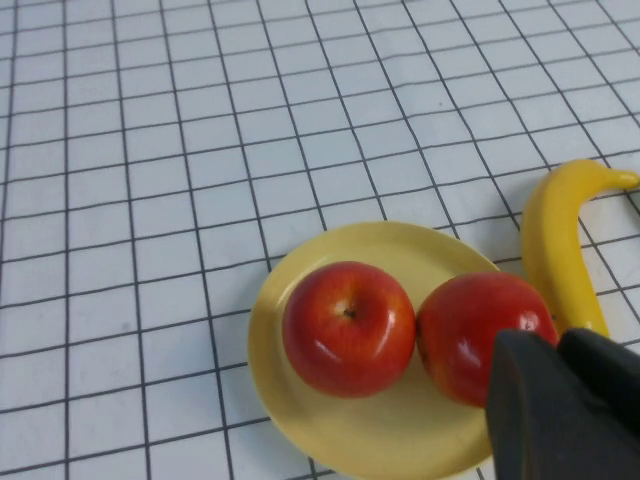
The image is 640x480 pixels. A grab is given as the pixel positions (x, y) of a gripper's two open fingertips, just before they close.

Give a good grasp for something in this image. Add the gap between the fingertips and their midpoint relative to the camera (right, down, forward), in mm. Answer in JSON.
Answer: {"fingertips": [[272, 330], [425, 336]], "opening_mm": 90, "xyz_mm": [19, 50, 355]}

